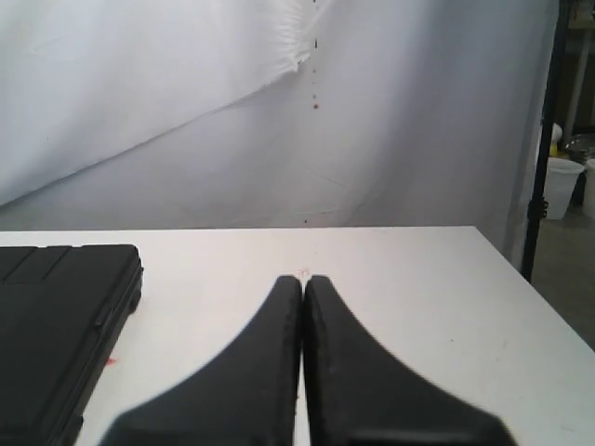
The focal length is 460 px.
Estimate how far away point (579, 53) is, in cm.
355.4
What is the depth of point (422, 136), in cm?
97.3
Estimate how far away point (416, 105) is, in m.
0.950
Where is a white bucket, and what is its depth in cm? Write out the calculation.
Position in the image: (562, 171)
Edge pixels: (558, 218), (566, 160)
Apparent size = √((566 − 558)² + (218 − 160)²) = 59 px
True size ≈ 35.0 cm
Distance from the camera = focal length × true size / apparent size = 460 × 35.0 / 59 = 272.9 cm
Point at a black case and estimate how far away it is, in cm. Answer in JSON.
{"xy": [69, 297], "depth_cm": 43.0}
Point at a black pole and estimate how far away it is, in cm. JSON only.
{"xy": [537, 206], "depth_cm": 96.9}
